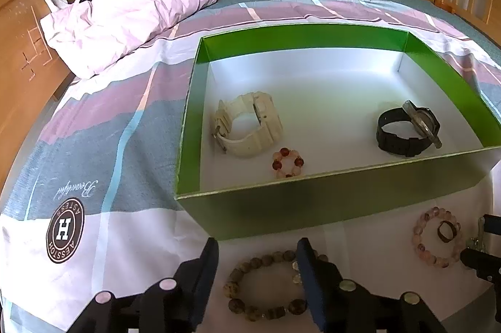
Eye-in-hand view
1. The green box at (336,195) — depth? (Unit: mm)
119 mm
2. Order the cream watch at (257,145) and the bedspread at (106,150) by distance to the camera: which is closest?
The cream watch
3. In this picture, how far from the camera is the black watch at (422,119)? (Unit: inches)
7 in
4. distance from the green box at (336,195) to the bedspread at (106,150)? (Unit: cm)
27 cm
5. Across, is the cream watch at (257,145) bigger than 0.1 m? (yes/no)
No
